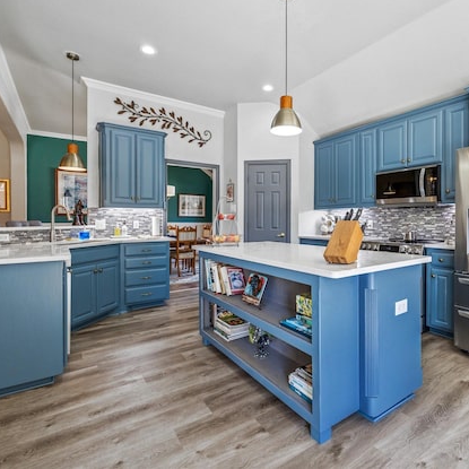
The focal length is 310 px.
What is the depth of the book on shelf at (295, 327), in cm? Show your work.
Edge pixels: (280, 321), (311, 335)
Real size ≈ 20.8 cm
Size in the image = √((311 − 280)² + (335 − 321)²) = 34 px
Depth = focal length × real size ÷ size in the image = 310 × 20.8 ÷ 34 = 189.6 cm
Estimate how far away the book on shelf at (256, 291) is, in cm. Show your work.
Edge pixels: (259, 274), (250, 304)
Real size ≈ 24.6 cm
Size in the image = √((259 − 250)² + (304 − 274)²) = 31 px
Depth = focal length × real size ÷ size in the image = 310 × 24.6 ÷ 31 = 246.0 cm
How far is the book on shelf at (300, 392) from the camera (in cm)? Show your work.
Edge pixels: (289, 384), (312, 400)
Real size ≈ 16.6 cm
Size in the image = √((312 − 289)² + (400 − 384)²) = 28 px
Depth = focal length × real size ÷ size in the image = 310 × 16.6 ÷ 28 = 183.8 cm
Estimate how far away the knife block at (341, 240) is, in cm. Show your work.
Edge pixels: (343, 220), (343, 264)
Real size ≈ 24.9 cm
Size in the image = 264 − 220 = 44 px
Depth = focal length × real size ÷ size in the image = 310 × 24.9 ÷ 44 = 175.4 cm
